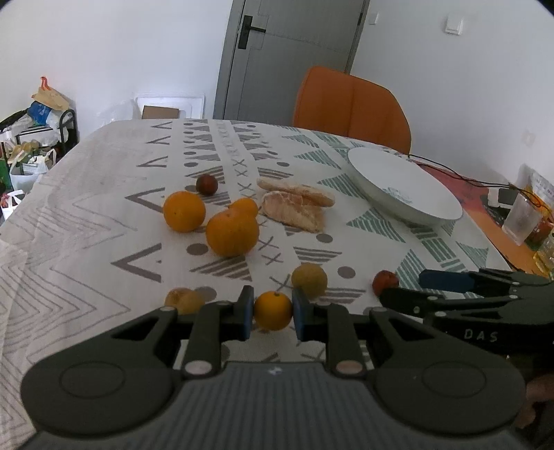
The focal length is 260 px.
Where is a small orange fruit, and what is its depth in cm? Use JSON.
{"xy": [183, 208], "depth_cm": 21.0}
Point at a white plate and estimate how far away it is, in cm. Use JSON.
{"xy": [397, 183], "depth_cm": 40.7}
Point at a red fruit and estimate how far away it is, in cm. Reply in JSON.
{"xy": [385, 278], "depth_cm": 20.8}
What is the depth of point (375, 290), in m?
0.212
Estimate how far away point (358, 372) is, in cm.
5.7
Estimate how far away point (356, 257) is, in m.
0.247
